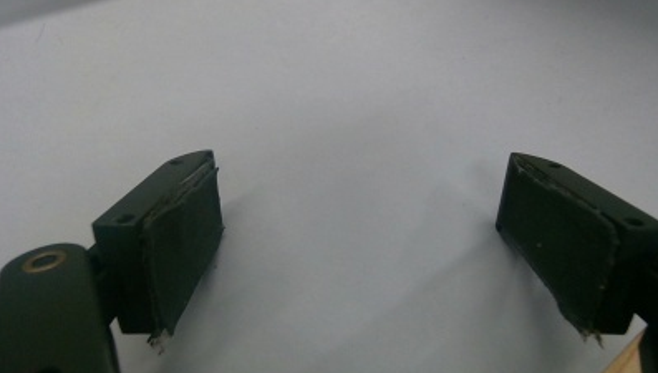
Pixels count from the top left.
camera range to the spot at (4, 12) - 162 millimeters
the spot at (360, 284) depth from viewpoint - 95 millimeters
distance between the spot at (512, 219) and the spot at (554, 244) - 15 millimeters
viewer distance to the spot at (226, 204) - 108 millimeters
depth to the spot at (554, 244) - 71 millimeters
